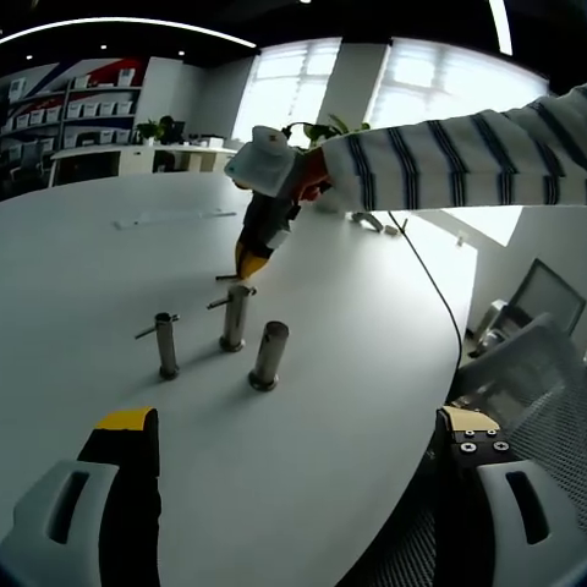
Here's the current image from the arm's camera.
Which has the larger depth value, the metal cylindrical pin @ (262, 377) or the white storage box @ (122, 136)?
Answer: white storage box
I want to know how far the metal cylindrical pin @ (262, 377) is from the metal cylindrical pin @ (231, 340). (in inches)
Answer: 2.0
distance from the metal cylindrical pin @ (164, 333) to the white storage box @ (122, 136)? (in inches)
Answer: 199.7
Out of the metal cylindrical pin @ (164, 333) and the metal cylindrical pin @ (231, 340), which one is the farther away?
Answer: metal cylindrical pin @ (231, 340)
